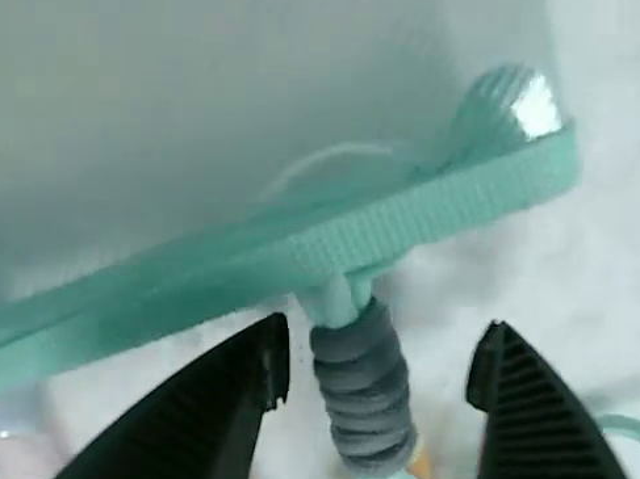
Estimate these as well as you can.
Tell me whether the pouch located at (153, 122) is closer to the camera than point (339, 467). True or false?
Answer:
true
